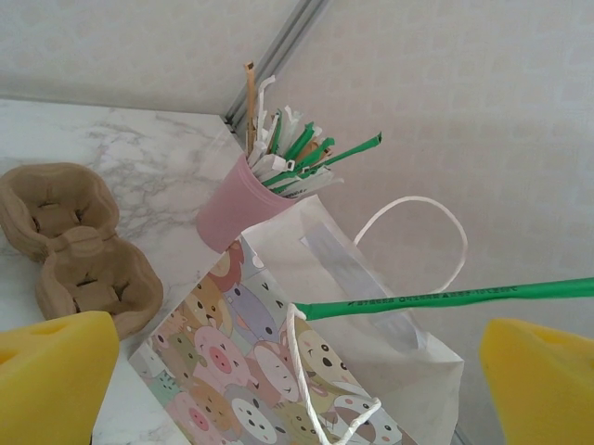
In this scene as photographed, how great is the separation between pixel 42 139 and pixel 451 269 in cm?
69.2

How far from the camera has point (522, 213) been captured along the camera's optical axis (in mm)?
577

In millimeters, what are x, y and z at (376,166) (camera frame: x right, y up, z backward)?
(158, 107, -712)

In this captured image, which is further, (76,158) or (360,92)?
(360,92)

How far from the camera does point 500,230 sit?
60.0 centimetres

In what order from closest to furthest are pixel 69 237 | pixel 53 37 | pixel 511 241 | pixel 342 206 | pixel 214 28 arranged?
1. pixel 69 237
2. pixel 53 37
3. pixel 511 241
4. pixel 214 28
5. pixel 342 206

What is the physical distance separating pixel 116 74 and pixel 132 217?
26.9cm

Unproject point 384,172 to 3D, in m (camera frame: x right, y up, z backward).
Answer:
(0.172, 0.093, -0.703)

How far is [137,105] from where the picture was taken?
697mm

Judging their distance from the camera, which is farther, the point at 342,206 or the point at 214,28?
the point at 342,206

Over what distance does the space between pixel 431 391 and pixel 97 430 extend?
32.4 centimetres

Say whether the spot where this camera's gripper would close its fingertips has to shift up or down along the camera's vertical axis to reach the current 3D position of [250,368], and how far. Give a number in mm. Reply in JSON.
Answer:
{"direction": "down", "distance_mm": 89}

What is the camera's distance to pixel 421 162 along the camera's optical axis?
65.8 cm

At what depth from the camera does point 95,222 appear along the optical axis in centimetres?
42.8

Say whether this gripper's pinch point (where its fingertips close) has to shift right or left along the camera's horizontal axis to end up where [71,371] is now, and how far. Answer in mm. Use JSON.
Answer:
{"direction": "left", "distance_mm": 49}

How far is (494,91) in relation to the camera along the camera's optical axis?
1.878 feet

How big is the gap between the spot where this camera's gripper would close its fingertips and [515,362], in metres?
0.050

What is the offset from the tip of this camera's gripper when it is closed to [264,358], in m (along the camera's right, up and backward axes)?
(-0.024, -0.075, -0.181)

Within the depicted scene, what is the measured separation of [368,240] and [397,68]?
333 millimetres

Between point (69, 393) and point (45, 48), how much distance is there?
0.608 metres

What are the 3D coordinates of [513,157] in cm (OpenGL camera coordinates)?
(34.6, 10.1, -57.2)

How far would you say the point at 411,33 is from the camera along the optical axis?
632 mm

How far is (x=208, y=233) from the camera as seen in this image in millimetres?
577

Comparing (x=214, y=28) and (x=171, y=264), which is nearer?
(x=171, y=264)

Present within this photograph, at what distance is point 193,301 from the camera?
0.307 metres

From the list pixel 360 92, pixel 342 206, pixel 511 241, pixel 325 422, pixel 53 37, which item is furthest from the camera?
pixel 342 206

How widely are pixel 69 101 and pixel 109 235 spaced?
0.339m
